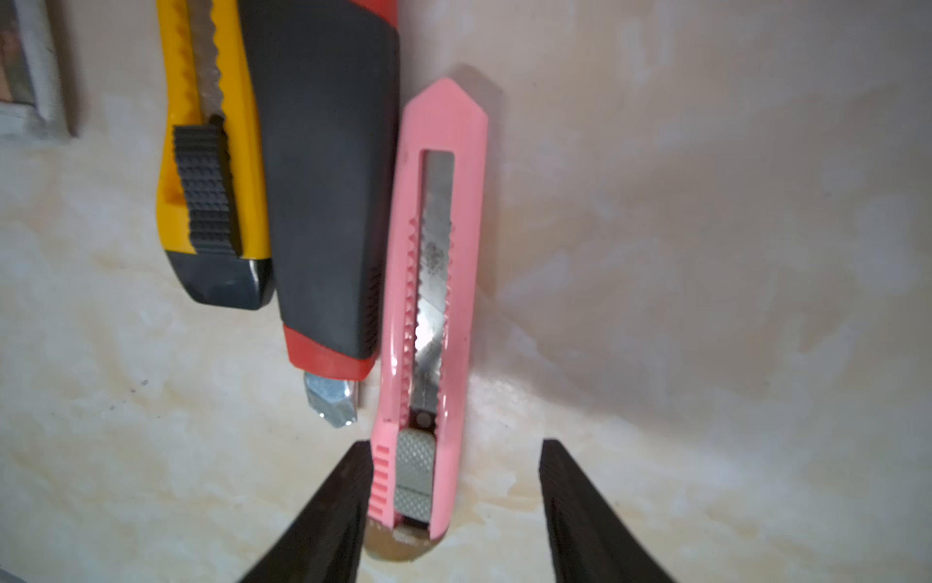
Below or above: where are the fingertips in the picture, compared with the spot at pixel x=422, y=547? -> above
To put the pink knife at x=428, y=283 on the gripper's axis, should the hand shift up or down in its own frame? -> up
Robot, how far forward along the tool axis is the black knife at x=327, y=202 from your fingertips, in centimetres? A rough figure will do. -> approx. 3cm
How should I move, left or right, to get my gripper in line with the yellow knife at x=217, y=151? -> left
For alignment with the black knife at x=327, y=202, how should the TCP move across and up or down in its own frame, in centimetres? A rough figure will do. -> left 4cm; up 7cm
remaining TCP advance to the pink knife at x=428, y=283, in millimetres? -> approx. 28mm
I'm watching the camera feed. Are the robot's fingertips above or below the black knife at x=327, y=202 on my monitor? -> below
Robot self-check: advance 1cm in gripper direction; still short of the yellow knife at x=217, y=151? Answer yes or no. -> yes
